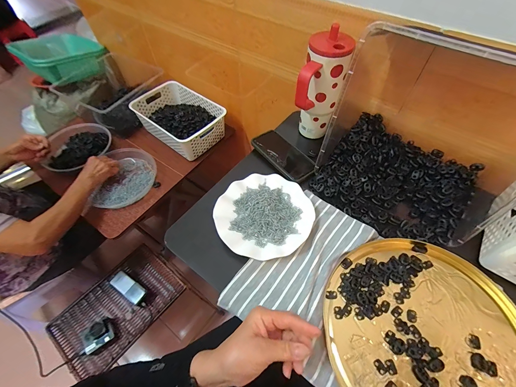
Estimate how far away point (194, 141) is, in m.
0.838
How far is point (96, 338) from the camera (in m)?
0.699
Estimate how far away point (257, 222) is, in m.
0.470
